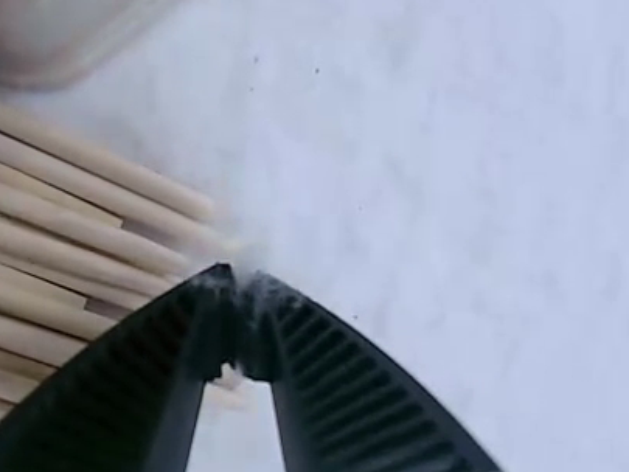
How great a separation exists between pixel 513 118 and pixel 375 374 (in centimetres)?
9.0

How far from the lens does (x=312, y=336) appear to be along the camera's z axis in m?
0.12

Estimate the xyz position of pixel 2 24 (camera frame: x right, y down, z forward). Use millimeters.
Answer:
(-53, -36, 115)

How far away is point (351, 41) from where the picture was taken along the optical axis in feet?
0.55

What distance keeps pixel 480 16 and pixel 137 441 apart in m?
0.13

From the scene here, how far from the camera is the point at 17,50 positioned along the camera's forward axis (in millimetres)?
132

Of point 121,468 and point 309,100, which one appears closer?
point 121,468

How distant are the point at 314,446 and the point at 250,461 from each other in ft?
0.25

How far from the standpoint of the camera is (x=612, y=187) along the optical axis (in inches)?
6.96

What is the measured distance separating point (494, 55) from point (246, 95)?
62 mm

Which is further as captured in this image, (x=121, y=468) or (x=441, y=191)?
(x=441, y=191)

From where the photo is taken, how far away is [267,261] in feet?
0.53

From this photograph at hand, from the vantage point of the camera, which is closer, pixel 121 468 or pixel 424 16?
pixel 121 468

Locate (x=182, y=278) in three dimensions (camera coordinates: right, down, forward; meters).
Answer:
(-0.029, 0.010, 0.155)

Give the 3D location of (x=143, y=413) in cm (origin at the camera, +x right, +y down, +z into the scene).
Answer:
(-2.4, 2.5, 9.8)

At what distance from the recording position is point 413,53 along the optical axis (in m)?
0.17

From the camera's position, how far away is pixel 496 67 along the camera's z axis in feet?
0.56

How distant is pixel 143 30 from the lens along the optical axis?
157mm

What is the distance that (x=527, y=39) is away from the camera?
0.17m

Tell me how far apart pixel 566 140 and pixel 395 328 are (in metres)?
0.06

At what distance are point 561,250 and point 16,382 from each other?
0.423 ft
